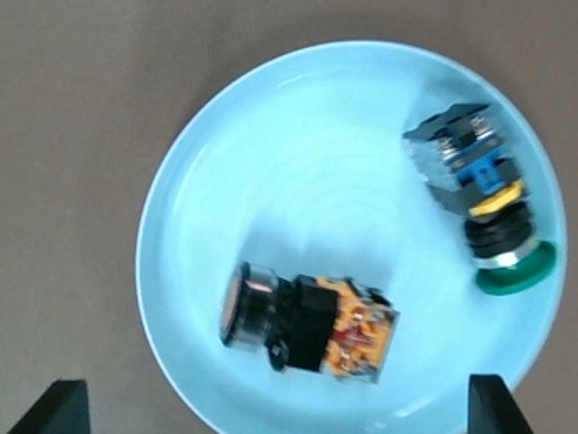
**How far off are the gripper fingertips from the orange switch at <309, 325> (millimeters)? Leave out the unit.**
94

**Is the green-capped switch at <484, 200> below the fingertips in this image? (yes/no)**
No.

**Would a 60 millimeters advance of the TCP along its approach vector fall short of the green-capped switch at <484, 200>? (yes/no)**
Yes.

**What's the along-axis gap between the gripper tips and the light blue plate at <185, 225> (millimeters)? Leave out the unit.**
108

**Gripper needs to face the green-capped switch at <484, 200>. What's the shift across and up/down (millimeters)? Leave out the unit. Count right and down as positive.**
75, -33

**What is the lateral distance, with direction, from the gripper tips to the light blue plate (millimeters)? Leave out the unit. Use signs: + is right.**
-47

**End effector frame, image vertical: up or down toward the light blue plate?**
up

